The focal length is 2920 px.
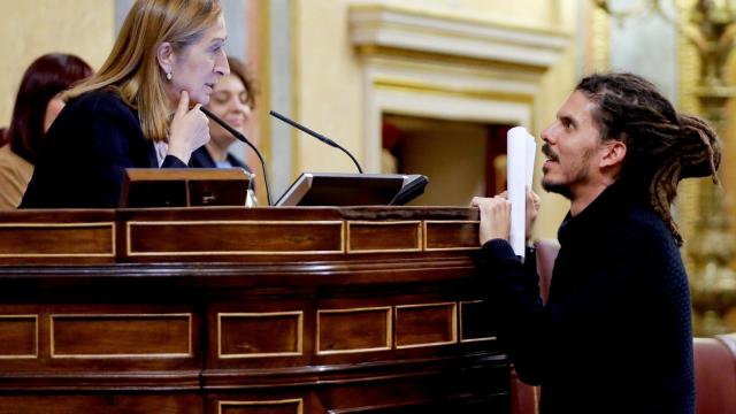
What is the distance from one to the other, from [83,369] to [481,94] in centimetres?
1095

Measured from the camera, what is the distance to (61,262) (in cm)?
494

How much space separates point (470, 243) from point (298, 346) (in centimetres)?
72

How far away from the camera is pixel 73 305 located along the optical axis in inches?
195

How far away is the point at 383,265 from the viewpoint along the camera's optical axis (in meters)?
5.16

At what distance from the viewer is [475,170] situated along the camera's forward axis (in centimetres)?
1692

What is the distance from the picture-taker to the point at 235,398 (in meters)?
4.92

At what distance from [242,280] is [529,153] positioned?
1.22 meters

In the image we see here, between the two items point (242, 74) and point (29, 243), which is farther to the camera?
point (242, 74)

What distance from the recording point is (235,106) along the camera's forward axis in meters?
9.99

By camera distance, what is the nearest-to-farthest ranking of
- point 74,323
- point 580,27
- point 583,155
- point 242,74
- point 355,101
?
point 74,323
point 583,155
point 242,74
point 355,101
point 580,27

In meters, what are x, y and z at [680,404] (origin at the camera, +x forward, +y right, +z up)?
(5.64, 0.60, -0.38)

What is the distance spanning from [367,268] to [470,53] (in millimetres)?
10332

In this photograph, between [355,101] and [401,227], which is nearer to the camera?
[401,227]

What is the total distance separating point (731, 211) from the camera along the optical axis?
18.0m

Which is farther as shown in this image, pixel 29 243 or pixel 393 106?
pixel 393 106

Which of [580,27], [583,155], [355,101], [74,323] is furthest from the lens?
[580,27]

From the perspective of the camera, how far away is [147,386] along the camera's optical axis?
4910 millimetres

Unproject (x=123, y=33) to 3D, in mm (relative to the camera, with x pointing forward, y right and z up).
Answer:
(6145, -515, 365)

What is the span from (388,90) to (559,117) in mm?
8698

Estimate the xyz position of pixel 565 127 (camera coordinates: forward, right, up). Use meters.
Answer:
(5.97, 0.40, 0.16)

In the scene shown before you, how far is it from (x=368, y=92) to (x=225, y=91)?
4.41 m

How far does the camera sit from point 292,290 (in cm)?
495
